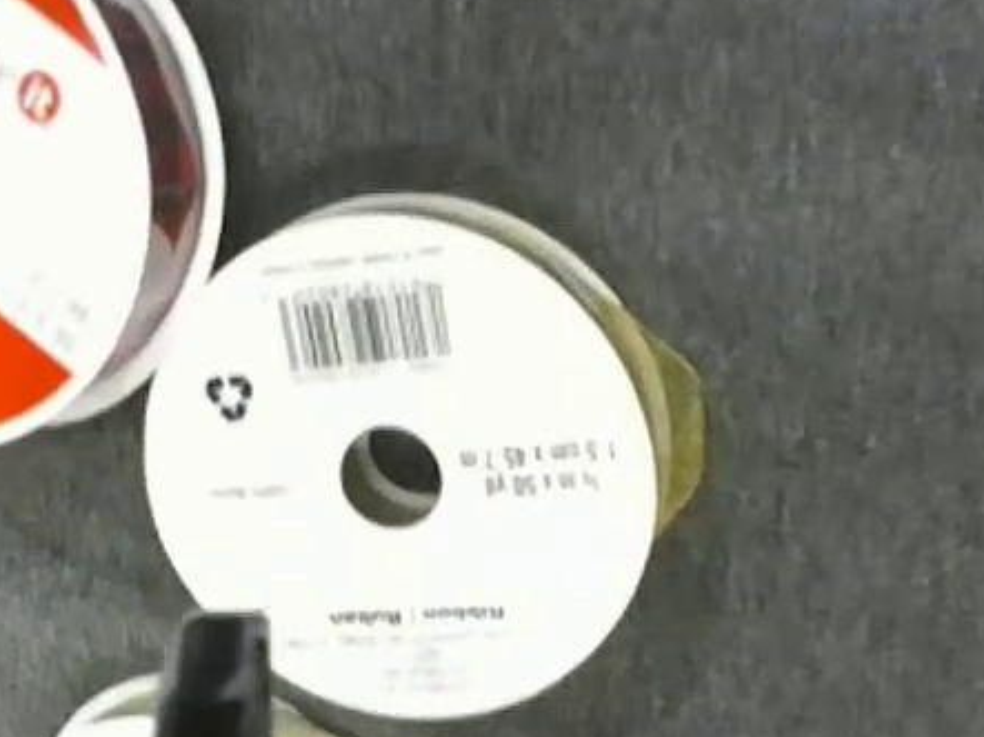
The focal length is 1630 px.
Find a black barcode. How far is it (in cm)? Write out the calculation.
Pixel: (349, 325)
Edge pixels: (284, 335), (447, 315)
Size in pixels = sqrt((447 - 284)^2 + (335 - 315)^2) = 164 px
Actual size ≈ 3.1 cm
Depth = focal length * actual size / size in pixels = 1630 * 3.1 / 164 = 30.8 cm
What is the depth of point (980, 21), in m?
0.274
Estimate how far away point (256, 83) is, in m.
0.306
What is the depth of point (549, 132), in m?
0.297
